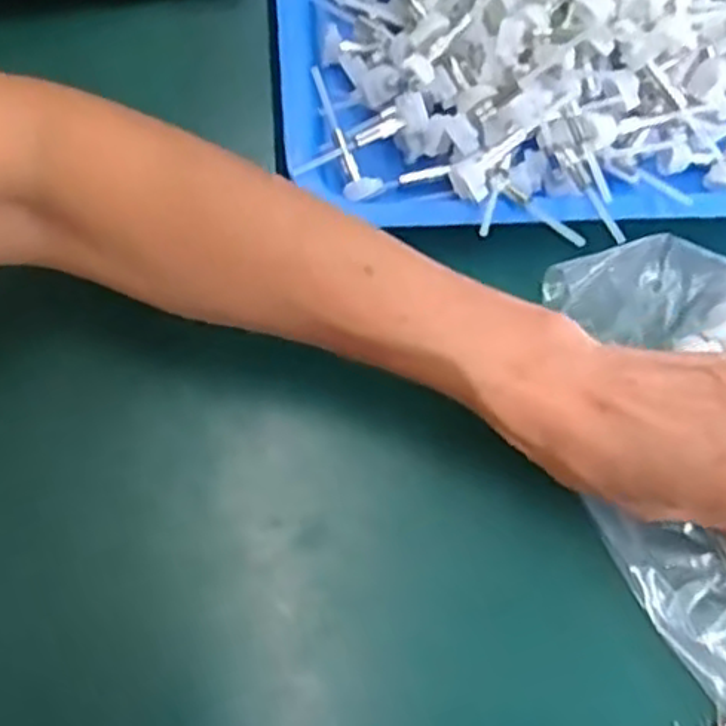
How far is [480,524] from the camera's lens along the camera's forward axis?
1.235 feet

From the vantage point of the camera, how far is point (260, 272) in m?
0.316

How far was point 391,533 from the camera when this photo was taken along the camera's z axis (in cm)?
37.6

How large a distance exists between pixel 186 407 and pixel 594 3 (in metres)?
0.250

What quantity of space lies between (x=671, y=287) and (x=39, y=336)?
274 mm

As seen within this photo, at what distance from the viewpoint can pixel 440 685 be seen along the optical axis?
36.1 cm

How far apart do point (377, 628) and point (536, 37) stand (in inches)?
10.40

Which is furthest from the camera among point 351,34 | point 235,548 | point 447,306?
point 351,34

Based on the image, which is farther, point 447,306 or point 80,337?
point 80,337

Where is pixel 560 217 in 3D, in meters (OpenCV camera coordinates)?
(0.086, -0.064, 0.408)

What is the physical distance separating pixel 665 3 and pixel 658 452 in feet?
0.673

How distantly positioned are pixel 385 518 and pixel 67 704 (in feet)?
0.539

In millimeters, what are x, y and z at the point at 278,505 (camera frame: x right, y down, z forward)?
(-39, 64, 377)

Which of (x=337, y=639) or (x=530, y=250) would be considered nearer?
(x=337, y=639)

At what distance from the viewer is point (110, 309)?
0.379 metres

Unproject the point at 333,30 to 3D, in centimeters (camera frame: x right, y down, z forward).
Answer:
(-1.7, -16.2, 43.6)

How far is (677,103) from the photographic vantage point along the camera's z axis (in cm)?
43.7

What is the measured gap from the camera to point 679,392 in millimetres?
339

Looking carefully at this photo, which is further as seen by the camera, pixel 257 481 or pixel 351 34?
pixel 351 34

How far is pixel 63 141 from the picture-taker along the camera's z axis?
0.294 metres

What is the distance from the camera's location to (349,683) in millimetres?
359

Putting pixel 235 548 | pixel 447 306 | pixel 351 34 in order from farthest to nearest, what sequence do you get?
pixel 351 34
pixel 235 548
pixel 447 306

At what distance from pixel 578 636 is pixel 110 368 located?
23.4cm
